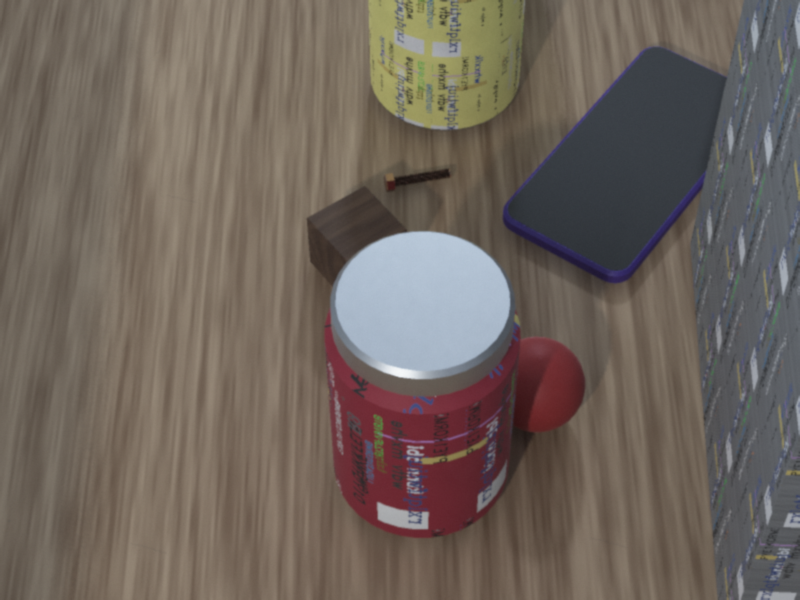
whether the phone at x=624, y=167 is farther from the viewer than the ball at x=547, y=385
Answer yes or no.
Yes
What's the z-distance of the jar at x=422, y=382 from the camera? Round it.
22 inches
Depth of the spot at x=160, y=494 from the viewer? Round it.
26 inches
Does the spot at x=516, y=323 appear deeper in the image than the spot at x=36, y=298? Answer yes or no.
No
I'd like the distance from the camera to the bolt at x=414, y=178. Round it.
30 inches
